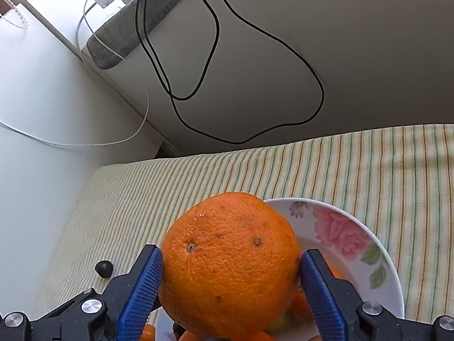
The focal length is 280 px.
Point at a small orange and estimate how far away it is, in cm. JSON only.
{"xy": [230, 251], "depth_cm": 10.9}
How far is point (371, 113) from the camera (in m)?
0.415
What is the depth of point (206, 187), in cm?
30.6
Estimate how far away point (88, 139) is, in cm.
54.4
